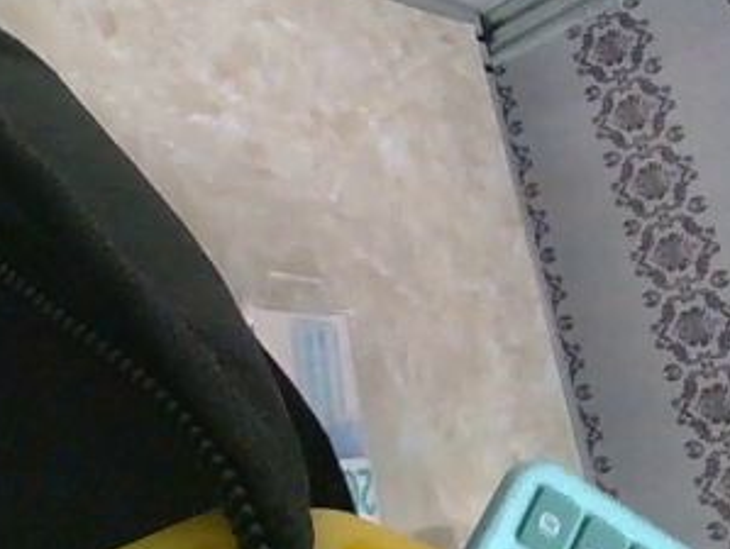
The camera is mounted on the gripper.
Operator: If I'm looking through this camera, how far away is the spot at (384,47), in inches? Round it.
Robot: 27 inches
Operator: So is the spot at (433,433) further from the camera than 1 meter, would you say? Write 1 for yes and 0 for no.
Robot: 0
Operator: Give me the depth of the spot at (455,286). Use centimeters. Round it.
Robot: 67 centimeters
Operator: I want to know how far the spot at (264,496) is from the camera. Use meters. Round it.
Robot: 0.08 meters
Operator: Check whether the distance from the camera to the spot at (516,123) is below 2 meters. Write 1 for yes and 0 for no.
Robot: 1
